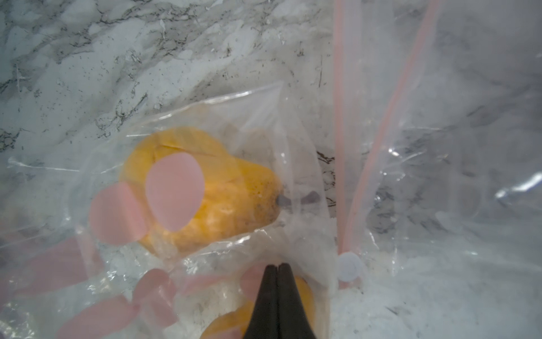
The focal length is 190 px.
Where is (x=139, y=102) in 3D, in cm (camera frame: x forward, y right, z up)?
(16.5, -11.5, 5.3)

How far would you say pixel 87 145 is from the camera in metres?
0.177

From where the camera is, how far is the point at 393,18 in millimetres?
121

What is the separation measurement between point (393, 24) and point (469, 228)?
0.412 feet

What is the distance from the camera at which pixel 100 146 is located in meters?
0.174

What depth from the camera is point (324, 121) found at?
13.1 centimetres

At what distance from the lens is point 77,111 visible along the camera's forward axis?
18.0 cm

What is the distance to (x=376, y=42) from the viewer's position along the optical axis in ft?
0.405

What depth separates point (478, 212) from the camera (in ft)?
0.365

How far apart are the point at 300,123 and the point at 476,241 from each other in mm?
125

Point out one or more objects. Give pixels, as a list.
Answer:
- white slider (349, 266)

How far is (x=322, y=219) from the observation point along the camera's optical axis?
13.0 centimetres

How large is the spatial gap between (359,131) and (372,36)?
0.059 m

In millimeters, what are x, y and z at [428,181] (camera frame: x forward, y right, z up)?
(117, 96, -8)

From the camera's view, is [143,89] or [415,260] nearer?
[415,260]

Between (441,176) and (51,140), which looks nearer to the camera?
(441,176)

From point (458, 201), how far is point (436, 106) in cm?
5.5

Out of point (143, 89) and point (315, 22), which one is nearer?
point (315, 22)
